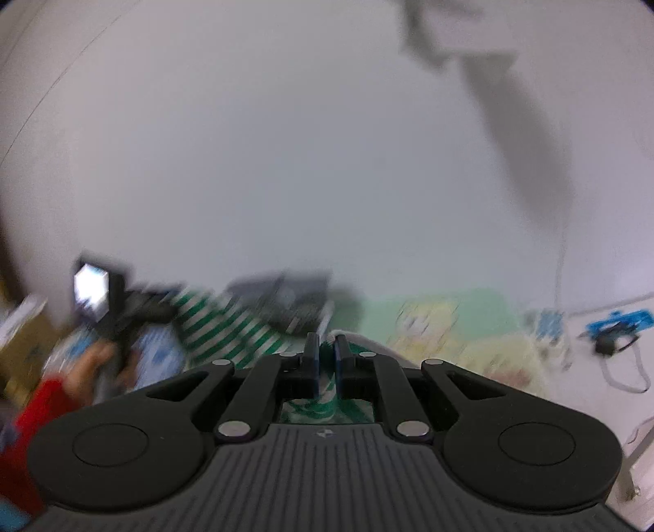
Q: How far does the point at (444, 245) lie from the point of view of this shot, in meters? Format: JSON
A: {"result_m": 0.706}
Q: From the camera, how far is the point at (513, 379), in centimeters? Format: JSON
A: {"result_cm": 44.7}
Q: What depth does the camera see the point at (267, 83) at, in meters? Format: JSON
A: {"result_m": 0.614}
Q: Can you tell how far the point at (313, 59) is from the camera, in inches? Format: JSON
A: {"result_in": 22.6}
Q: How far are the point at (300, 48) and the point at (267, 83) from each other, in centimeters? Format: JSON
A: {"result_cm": 11.3}
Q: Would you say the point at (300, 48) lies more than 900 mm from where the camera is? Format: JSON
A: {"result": false}
